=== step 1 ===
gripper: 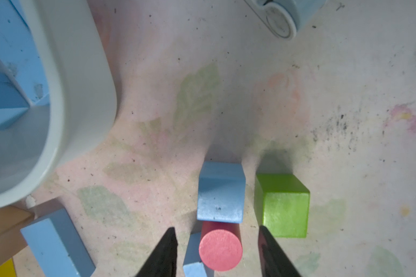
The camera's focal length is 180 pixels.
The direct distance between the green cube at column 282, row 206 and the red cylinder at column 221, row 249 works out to 49 millimetres.
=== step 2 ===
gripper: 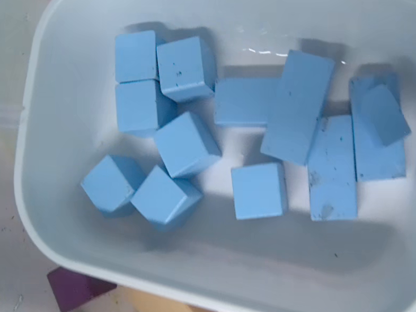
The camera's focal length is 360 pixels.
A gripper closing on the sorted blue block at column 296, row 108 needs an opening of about 31 millimetres.
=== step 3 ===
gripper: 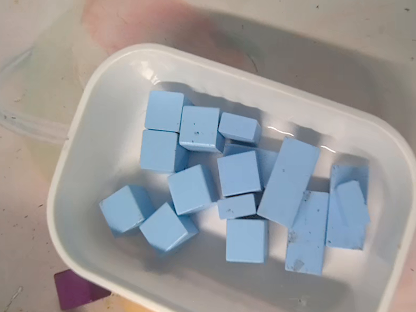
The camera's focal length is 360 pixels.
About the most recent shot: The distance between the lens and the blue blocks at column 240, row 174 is 289 millimetres.
